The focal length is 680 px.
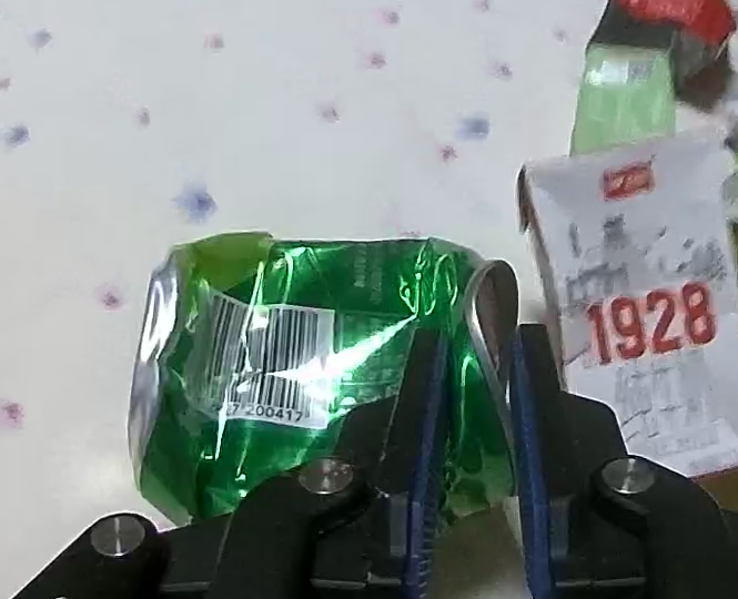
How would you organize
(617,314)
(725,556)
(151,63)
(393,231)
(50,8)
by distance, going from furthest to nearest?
(50,8)
(151,63)
(393,231)
(617,314)
(725,556)

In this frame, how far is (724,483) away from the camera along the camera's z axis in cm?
16.6

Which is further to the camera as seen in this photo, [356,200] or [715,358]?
[356,200]

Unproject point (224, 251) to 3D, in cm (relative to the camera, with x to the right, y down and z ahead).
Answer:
(-2.9, -0.9, 13.7)

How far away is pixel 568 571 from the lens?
0.223 ft

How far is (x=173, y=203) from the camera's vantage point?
23.6 centimetres

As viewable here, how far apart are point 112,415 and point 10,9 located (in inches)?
10.31

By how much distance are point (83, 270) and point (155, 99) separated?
3.59 inches

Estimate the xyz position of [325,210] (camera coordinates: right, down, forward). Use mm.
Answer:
(-15, -31, 236)

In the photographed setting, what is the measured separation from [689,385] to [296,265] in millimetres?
90

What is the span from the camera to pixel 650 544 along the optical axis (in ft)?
0.216

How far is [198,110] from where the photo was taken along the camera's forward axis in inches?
10.50

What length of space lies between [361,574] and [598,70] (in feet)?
0.667

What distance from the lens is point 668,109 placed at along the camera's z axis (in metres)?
0.203

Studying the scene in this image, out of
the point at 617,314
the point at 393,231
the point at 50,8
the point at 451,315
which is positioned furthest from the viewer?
the point at 50,8

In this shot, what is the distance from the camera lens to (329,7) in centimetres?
31.7

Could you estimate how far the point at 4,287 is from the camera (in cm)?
21.3

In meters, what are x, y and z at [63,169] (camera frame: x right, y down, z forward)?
(-0.120, -0.046, 0.246)

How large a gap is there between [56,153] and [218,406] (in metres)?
0.178

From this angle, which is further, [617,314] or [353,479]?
[617,314]

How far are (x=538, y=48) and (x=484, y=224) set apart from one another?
0.121m

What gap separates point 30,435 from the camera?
182mm
